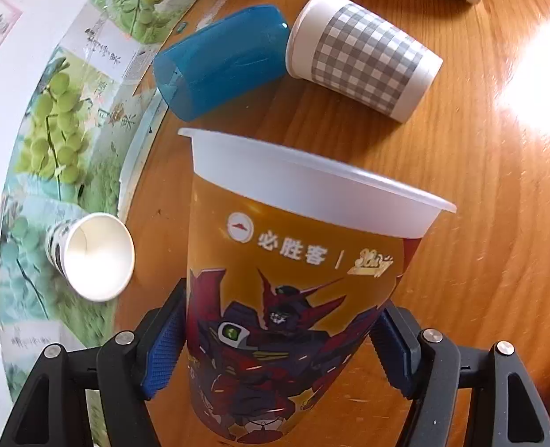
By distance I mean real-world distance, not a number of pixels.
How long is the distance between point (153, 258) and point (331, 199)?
0.205 m

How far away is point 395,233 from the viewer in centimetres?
5.5

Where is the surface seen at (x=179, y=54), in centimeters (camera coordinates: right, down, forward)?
(-6.7, -11.7, 15.5)

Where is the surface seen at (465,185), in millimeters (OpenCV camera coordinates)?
(129, -24, 150)

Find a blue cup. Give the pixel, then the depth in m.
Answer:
(222, 61), 0.158 m

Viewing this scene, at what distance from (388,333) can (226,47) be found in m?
0.186

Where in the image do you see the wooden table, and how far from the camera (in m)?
(496,251), 0.139 m

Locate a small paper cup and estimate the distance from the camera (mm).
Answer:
(94, 256), 185 mm

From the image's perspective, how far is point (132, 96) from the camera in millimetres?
245

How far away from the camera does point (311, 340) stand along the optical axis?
63mm

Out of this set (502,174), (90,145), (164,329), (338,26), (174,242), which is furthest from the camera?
(90,145)

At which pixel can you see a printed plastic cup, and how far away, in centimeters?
[288,282], 5.7 centimeters

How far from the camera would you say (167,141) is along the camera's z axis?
0.735 ft

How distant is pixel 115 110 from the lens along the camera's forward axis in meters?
0.252

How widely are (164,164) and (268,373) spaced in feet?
0.670

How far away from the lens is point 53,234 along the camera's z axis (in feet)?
0.618

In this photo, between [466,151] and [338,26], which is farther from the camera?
[466,151]

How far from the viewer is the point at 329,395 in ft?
0.538

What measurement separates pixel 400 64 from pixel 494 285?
15.5 centimetres

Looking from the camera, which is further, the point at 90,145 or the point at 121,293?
the point at 90,145

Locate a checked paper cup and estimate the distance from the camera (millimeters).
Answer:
(363, 56), 123 millimeters

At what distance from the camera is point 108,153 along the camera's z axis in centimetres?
24.5
